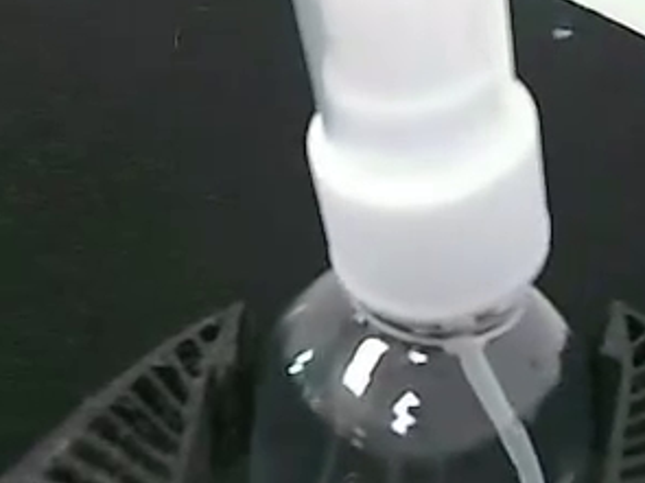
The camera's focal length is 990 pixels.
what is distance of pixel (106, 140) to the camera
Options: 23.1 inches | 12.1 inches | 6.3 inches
12.1 inches

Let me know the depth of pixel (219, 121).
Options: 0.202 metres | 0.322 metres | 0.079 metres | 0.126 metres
0.322 metres

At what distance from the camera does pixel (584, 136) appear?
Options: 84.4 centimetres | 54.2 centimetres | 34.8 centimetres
34.8 centimetres

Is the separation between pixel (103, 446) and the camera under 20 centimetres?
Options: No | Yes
Yes

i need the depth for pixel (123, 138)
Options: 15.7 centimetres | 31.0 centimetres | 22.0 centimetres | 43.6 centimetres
31.0 centimetres

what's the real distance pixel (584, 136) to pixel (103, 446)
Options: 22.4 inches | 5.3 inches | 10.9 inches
10.9 inches

